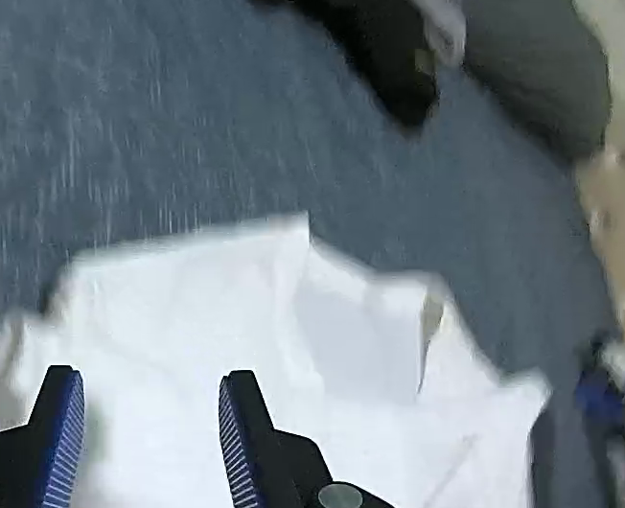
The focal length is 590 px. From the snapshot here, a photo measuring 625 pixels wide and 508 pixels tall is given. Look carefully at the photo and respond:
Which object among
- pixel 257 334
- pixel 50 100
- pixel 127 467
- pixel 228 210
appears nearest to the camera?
pixel 127 467

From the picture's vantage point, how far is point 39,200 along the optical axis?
18.2cm

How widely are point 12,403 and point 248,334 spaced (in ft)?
0.33

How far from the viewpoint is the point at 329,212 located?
0.32m

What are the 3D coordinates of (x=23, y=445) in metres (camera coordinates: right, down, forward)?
(-0.046, 0.033, 0.086)

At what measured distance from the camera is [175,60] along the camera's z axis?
0.886 feet

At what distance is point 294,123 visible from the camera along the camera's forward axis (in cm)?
33.4

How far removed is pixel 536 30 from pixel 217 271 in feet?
2.42

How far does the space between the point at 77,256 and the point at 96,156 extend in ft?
0.14

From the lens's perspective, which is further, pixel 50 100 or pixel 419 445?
pixel 419 445

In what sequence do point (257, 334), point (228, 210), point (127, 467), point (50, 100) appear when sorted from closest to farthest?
1. point (127, 467)
2. point (50, 100)
3. point (257, 334)
4. point (228, 210)

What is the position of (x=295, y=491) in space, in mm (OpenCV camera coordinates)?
(-1, 36, 87)

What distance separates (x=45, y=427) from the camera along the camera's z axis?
0.299ft

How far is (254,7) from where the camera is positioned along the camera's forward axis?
1.191 ft

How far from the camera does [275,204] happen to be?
0.935ft

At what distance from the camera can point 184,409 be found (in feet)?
0.61

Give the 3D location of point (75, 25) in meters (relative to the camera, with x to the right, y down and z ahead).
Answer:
(-0.098, -0.099, 0.226)

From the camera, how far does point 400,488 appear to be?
0.26 metres

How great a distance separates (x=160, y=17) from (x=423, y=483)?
0.883 ft

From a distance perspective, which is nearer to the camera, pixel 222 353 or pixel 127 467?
pixel 127 467

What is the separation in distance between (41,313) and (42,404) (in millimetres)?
77

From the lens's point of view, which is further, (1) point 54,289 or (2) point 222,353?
(2) point 222,353
